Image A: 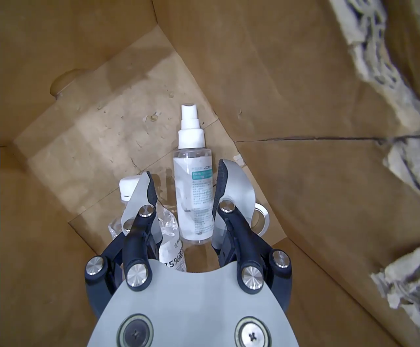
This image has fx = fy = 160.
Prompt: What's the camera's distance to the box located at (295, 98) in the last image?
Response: The depth is 61 millimetres.

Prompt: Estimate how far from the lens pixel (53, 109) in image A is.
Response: The depth is 166 millimetres.

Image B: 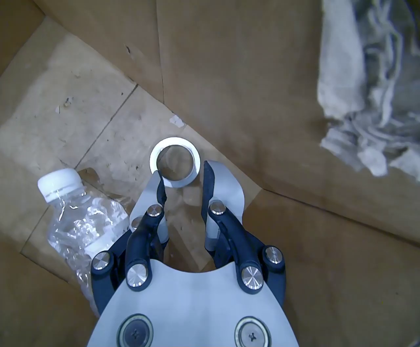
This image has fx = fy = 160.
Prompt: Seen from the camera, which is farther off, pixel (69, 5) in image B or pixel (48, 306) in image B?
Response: Pixel (48, 306) in image B is farther.

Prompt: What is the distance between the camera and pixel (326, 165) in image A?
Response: The camera is 67 millimetres from pixel (326, 165) in image A.

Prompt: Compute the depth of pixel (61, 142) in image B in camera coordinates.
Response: About 153 millimetres.

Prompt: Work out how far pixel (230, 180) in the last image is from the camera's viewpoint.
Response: 94 millimetres or so.

